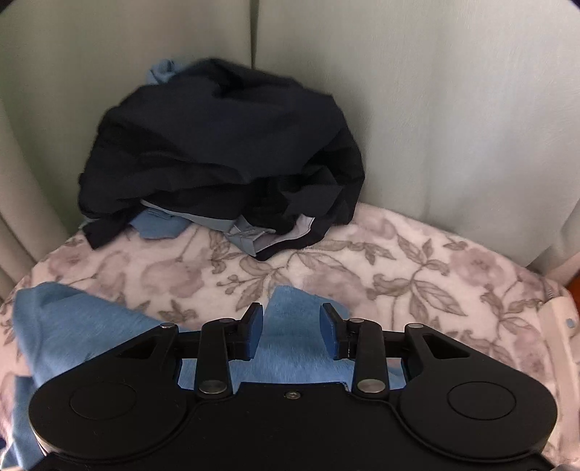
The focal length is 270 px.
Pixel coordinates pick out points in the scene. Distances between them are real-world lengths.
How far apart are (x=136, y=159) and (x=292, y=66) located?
0.605 ft

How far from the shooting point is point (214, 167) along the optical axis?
0.666 feet

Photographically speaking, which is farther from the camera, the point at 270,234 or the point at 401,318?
the point at 270,234

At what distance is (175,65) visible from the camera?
270 mm

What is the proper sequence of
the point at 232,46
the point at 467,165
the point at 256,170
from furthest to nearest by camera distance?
the point at 232,46 → the point at 467,165 → the point at 256,170

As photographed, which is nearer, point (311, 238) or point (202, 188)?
point (202, 188)

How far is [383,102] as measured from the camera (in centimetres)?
21.9

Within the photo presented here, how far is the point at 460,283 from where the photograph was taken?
23.2 cm

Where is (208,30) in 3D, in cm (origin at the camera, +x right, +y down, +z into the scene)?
(-10.1, -25.1, 23.6)

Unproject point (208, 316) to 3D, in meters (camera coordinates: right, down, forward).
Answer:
(-0.070, 0.060, 0.209)

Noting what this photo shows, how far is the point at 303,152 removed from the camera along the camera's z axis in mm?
202

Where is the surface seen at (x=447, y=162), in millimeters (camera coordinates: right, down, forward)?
(152, -80, 231)

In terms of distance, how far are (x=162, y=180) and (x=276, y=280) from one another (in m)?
0.139

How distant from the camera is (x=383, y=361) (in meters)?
0.067

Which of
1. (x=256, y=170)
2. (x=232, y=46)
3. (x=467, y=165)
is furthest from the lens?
(x=232, y=46)

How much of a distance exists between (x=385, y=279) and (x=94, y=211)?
1.050 feet

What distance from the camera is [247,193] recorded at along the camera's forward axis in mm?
247

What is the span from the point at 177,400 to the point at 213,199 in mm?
217

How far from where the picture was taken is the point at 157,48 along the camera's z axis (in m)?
0.266

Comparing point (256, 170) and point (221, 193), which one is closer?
point (256, 170)

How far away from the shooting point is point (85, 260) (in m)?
0.243

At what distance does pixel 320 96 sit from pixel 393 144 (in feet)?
0.322

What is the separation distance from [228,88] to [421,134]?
17.8 centimetres
